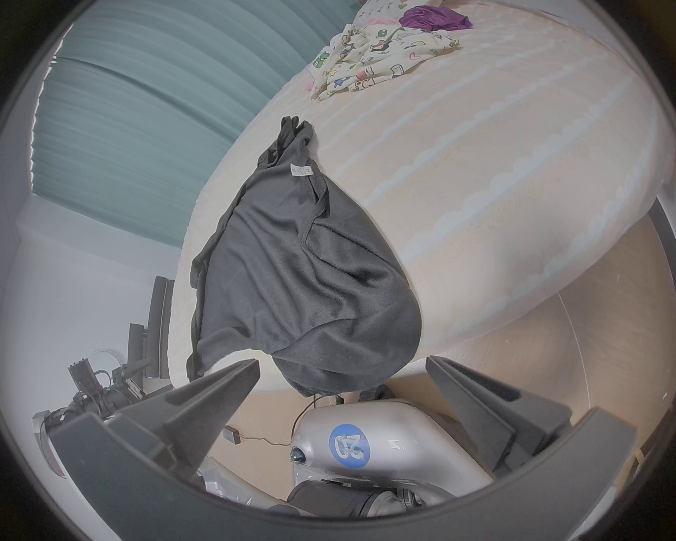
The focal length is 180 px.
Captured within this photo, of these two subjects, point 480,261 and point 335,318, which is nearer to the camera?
point 480,261

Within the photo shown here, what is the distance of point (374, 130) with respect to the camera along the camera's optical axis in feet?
0.69

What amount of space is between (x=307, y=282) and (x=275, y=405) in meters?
0.90

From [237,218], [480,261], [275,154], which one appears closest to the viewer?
[480,261]

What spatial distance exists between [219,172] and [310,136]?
3.278 feet

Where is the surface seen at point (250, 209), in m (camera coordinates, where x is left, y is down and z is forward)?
(0.186, -0.130, 0.357)

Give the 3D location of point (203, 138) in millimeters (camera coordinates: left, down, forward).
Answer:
(1141, -1124, 1120)

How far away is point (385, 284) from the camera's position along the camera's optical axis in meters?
0.14

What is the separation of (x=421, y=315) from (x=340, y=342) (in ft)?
0.23

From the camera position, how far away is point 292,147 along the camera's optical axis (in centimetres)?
27.6

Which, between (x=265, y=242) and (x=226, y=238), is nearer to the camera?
(x=265, y=242)

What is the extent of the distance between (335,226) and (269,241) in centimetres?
12.8

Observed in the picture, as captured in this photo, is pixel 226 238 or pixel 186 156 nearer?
pixel 226 238

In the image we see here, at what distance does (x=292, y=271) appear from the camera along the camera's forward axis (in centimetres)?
20.5

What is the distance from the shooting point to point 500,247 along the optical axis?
0.338 feet

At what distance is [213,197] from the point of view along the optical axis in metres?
0.72

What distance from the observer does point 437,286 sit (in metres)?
0.12

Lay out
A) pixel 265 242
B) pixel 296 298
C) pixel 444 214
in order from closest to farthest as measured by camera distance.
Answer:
pixel 444 214 < pixel 296 298 < pixel 265 242

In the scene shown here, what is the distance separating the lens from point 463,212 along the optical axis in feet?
0.41

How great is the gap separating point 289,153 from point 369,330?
1.063ft

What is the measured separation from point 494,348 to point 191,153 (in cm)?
228.9

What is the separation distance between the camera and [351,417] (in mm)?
301

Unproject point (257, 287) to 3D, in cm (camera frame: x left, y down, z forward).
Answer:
(11.6, 2.4, 25.0)
